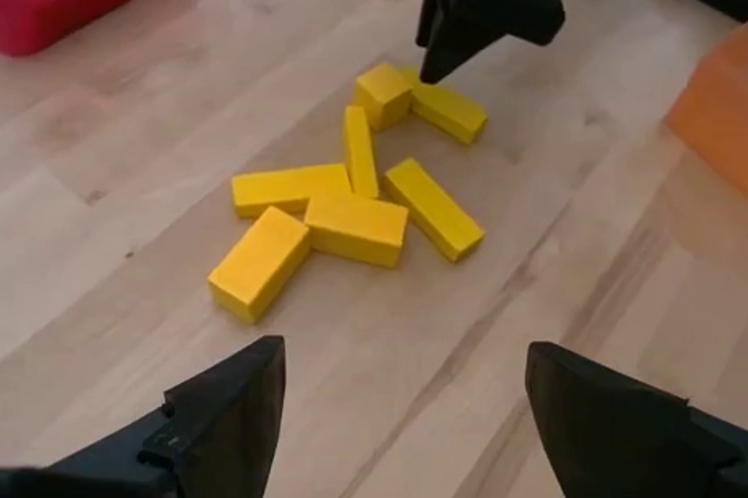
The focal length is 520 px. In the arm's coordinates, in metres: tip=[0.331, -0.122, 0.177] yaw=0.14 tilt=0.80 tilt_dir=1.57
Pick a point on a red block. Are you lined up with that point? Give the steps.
Red block: pixel (21, 16)
Where the gripper would land if it went straight down: (329, 464)
Offset right in the picture ≈ -0.222 m
Offset up in the picture ≈ 0.286 m
Picture right, in the arm's axes = (cos(yaw), sin(yaw)) = (cos(0.14), sin(0.14)) = (0.990, 0.140)
Picture up, in the arm's axes = (-sin(yaw), cos(yaw)) = (-0.140, 0.990)
Move = offset right × picture right + offset up × picture up = -0.222 × (0.990, 0.140) + 0.286 × (-0.140, 0.990) = (-0.260, 0.252) m
New position = tip + move = (0.331, -0.122) + (-0.260, 0.252) = (0.071, 0.130) m
Distance to move = √((-0.260)² + 0.252²) = 0.362 m
Lined up (within 0.02 m)? 0.362 ≥ 0.02, so no
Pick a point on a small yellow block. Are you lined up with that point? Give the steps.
Small yellow block: pixel (359, 224)
Where the gripper would land if it went straight down: (329, 464)
Offset right in the picture ≈ 0.013 m
Offset up in the picture ≈ 0.134 m
Picture right, in the arm's axes = (cos(yaw), sin(yaw)) = (cos(0.14), sin(0.14)) = (0.990, 0.140)
Picture up, in the arm's axes = (-sin(yaw), cos(yaw)) = (-0.140, 0.990)
Move = offset right × picture right + offset up × picture up = 0.013 × (0.990, 0.140) + 0.134 × (-0.140, 0.990) = (-0.006, 0.134) m
New position = tip + move = (0.331, -0.122) + (-0.006, 0.134) = (0.325, 0.012) m
Distance to move = √((-0.006)² + 0.134²) = 0.134 m
Lined up (within 0.02 m)? 0.134 ≥ 0.02, so no
